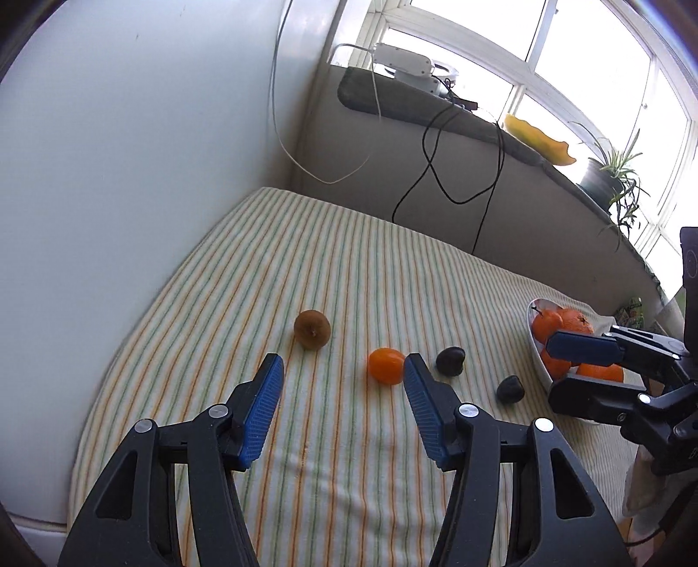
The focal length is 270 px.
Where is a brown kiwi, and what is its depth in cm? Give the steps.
Location: (311, 327)
Opposite edges: (299, 314), (324, 344)
Size in pixels = sqrt((324 - 299)**2 + (344 - 314)**2) = 39 px
Actual size ~ 2.7 cm
Depth = focal length * actual size / size in pixels = 270 * 2.7 / 39 = 18.7 cm
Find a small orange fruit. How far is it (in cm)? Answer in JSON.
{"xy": [386, 363], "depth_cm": 17.1}
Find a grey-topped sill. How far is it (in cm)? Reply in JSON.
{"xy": [405, 103], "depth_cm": 38.1}
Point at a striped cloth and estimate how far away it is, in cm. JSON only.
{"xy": [345, 485], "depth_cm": 12.2}
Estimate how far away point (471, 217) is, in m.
0.511
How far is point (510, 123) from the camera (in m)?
0.449
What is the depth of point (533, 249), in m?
0.527
